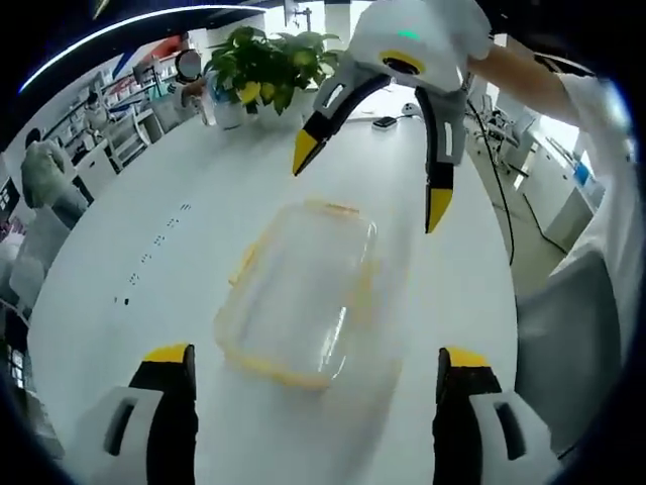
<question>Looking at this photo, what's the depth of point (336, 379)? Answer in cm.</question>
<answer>19.1 centimetres.</answer>
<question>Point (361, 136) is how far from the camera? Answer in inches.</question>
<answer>About 19.4 inches.</answer>
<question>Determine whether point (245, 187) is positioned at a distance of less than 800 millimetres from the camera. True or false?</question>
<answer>True.</answer>
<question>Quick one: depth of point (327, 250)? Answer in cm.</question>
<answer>That's 28.6 centimetres.</answer>
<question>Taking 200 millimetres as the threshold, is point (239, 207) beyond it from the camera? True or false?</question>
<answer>True.</answer>
